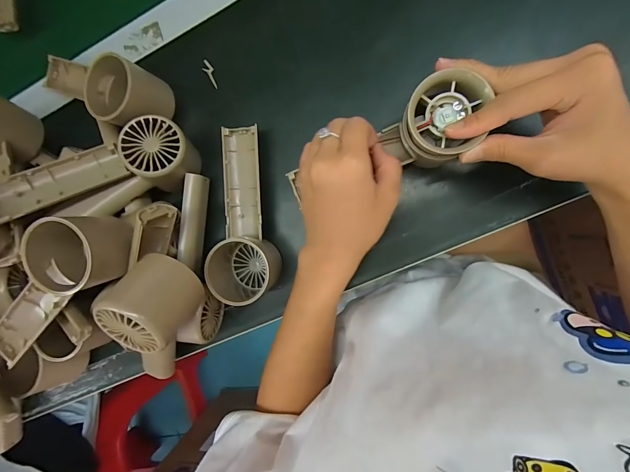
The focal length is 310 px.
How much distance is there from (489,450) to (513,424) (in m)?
0.02

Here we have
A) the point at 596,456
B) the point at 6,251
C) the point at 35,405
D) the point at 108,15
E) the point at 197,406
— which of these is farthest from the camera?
the point at 197,406

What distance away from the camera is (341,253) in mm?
236

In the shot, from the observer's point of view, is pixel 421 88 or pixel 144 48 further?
pixel 144 48

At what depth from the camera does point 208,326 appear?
287mm

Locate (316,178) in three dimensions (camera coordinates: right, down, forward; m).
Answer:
(0.001, -0.042, 0.223)

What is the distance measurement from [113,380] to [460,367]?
1.201 feet

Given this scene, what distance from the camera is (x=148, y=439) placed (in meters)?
1.23

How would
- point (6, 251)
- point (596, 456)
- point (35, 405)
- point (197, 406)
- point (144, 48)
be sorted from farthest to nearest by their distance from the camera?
point (197, 406) → point (35, 405) → point (144, 48) → point (6, 251) → point (596, 456)

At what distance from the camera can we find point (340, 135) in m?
0.23

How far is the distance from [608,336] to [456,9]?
0.29m

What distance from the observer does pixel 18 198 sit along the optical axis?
24.9 centimetres

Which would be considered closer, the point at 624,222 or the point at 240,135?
the point at 624,222

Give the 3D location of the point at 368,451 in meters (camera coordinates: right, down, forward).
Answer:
(0.025, 0.102, 0.146)

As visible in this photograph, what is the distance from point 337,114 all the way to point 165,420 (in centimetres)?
143.1

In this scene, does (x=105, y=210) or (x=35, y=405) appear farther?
(x=35, y=405)

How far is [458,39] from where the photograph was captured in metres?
0.29

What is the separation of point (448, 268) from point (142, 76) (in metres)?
0.38

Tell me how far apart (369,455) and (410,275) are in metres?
0.23

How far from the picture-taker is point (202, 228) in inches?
11.97

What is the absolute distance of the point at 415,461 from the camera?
137 mm

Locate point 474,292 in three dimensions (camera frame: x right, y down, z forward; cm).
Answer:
(12.8, 4.5, 24.8)

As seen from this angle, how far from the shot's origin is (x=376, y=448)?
14.6cm
